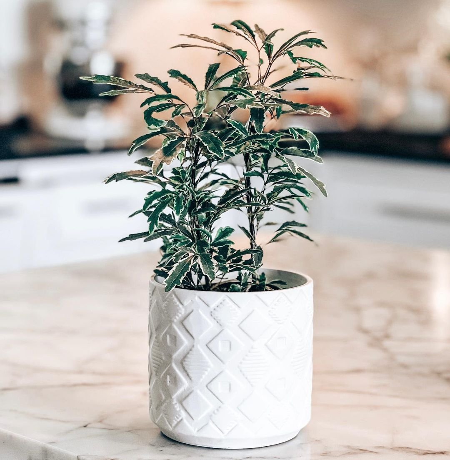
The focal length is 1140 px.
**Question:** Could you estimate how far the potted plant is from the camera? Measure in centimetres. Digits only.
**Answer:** 89

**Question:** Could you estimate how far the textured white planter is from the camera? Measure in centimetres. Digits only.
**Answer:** 91

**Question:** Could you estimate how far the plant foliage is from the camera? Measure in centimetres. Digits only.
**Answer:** 86

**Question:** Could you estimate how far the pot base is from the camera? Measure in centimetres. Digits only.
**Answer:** 92

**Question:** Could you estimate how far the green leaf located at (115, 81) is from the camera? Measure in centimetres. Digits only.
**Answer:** 89

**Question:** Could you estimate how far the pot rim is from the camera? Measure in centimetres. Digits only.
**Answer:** 90

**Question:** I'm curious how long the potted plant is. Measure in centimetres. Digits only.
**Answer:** 33

